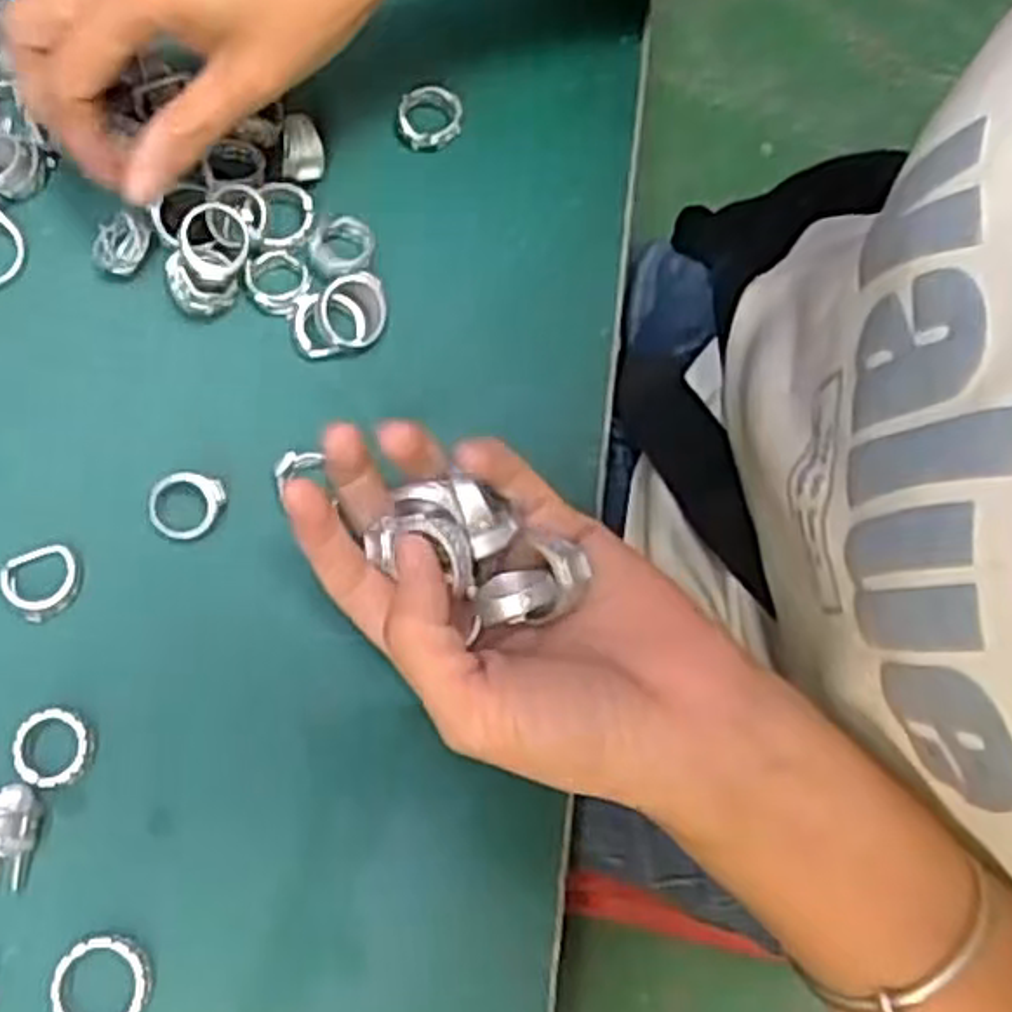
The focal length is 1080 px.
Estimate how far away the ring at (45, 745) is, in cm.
32.7
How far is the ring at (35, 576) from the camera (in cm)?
34.5
